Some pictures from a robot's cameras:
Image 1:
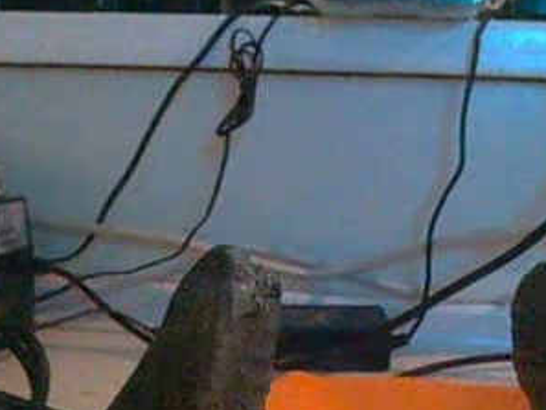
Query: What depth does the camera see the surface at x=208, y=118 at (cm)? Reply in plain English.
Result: Relative to the camera, the surface at x=208, y=118 sits at a depth of 55.6 cm.
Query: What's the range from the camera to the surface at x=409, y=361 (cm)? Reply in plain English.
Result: The distance between the lens and the surface at x=409, y=361 is 52.0 cm.
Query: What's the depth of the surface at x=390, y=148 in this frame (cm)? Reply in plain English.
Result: The surface at x=390, y=148 sits 52.9 cm from the camera.
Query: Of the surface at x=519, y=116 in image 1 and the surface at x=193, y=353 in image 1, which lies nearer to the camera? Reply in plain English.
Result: Of the surface at x=519, y=116 in image 1 and the surface at x=193, y=353 in image 1, the one in front from the camera's view is the surface at x=193, y=353 in image 1.
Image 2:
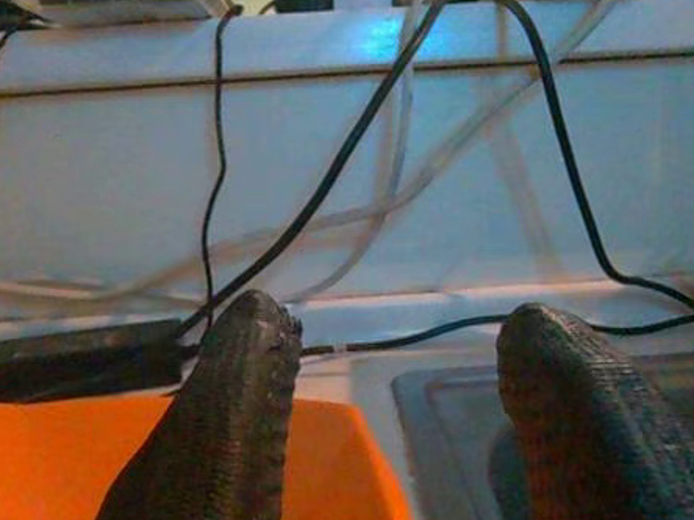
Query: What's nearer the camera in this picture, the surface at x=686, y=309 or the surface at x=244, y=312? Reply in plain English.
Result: Of the surface at x=686, y=309 and the surface at x=244, y=312, the camera is closer to the surface at x=244, y=312.
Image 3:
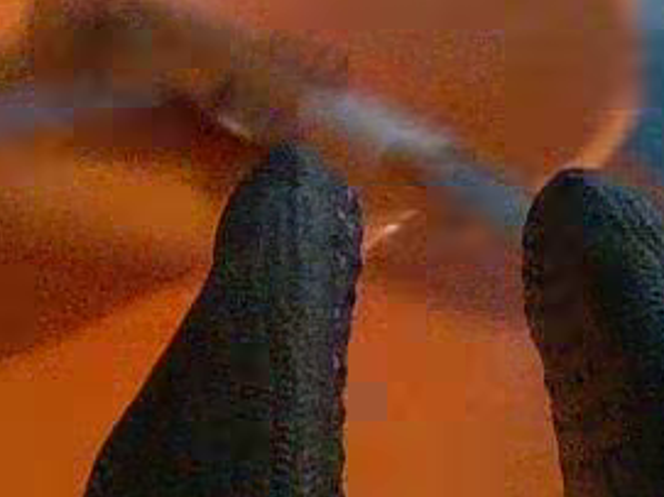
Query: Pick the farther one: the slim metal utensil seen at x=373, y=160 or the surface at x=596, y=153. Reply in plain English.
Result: Out of the slim metal utensil seen at x=373, y=160 and the surface at x=596, y=153, the one further from the camera is the surface at x=596, y=153.
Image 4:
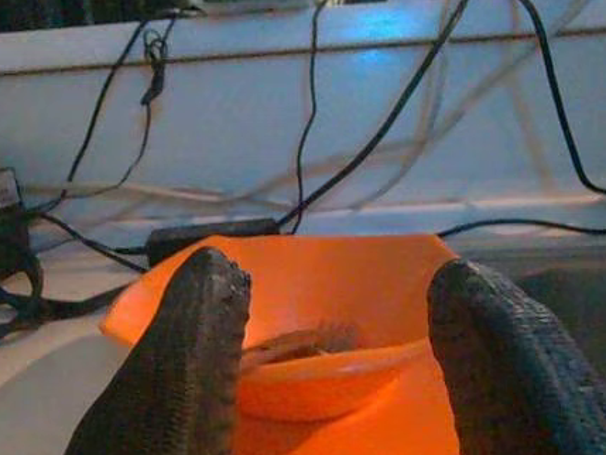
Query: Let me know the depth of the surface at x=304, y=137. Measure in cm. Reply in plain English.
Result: The surface at x=304, y=137 is at a depth of 58.3 cm.
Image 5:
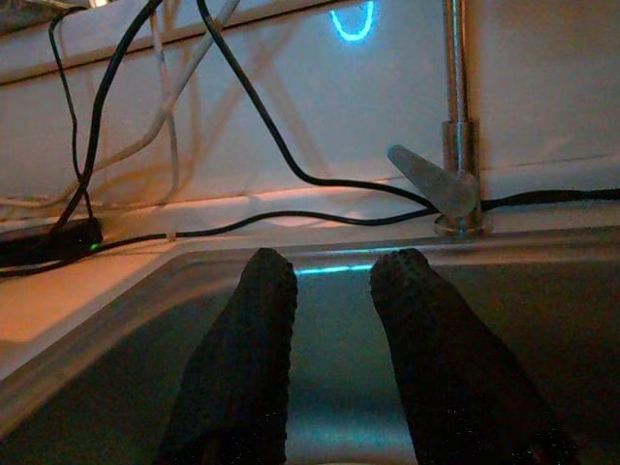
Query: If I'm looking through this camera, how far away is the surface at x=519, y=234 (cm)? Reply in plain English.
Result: The surface at x=519, y=234 is at a depth of 28.9 cm.
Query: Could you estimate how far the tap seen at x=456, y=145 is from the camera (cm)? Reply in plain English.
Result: The tap seen at x=456, y=145 has a depth from the camera of 29.1 cm.
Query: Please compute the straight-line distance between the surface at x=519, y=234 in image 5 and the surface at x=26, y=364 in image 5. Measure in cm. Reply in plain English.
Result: Measured point to point, the surface at x=519, y=234 in image 5 and the surface at x=26, y=364 in image 5 are 34.7 cm apart.
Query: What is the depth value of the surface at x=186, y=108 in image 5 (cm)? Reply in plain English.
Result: In camera coordinates, the surface at x=186, y=108 in image 5 has a depth of 40.0 cm.
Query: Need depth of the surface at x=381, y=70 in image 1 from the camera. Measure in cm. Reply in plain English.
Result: From the lens, the surface at x=381, y=70 in image 1 is about 51.3 cm away.
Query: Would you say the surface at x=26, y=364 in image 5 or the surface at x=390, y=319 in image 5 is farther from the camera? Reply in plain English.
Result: As for the surface at x=26, y=364 in image 5 and the surface at x=390, y=319 in image 5, the farther away is the surface at x=26, y=364 in image 5.
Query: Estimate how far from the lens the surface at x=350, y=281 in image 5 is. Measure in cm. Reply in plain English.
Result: The picture puts the surface at x=350, y=281 in image 5 at a depth of 30.1 cm.
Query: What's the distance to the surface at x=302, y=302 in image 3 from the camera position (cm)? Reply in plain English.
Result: The camera depth at the surface at x=302, y=302 in image 3 is 7.7 cm.
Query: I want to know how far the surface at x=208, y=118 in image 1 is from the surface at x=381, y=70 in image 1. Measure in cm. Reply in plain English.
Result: The surface at x=381, y=70 in image 1 lies at a distance from the surface at x=208, y=118 in image 1 of about 13.2 cm.
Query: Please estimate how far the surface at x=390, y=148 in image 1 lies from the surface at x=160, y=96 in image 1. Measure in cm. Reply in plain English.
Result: The real-world distance between the surface at x=390, y=148 in image 1 and the surface at x=160, y=96 in image 1 is approximately 17.3 cm.
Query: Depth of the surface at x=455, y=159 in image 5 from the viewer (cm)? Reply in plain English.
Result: The camera's distance to the surface at x=455, y=159 in image 5 comes out to 29.5 cm.
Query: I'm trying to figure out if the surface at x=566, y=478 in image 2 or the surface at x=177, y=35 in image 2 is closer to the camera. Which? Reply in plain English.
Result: Depth-wise, of the surface at x=566, y=478 in image 2 and the surface at x=177, y=35 in image 2, the nearer is the surface at x=566, y=478 in image 2.
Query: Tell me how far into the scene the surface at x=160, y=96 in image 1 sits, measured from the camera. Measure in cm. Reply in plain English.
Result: The camera is separated from the surface at x=160, y=96 in image 1 by 56.0 cm.
